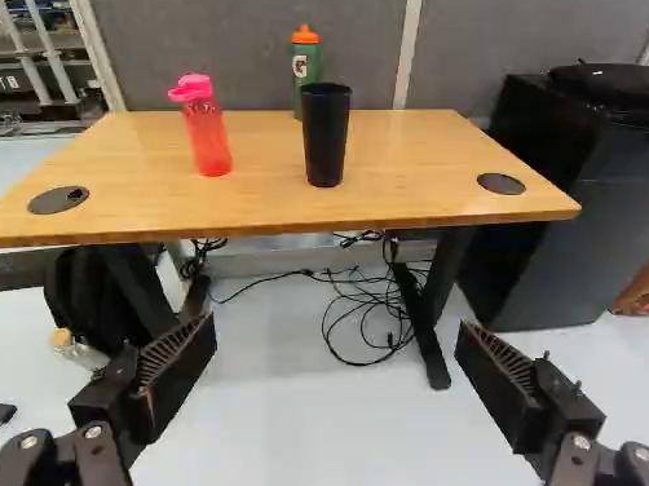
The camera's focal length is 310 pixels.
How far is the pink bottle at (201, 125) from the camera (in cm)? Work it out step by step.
Real span ≈ 6.3 cm
Endpoints: (187, 130), (221, 118)
Span in pixels = sqrt((221 - 187)^2 + (130 - 118)^2) = 36 px
Depth = focal length * real span / span in pixels = 310 * 6.3 / 36 = 54.2 cm
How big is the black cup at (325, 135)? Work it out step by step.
Real span ≈ 17.9 cm
Endpoints: (325, 83), (325, 186)
Span in pixels = 186 - 83 = 103 px
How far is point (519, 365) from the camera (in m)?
0.14
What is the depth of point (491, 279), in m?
1.09
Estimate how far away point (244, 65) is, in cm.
88.2
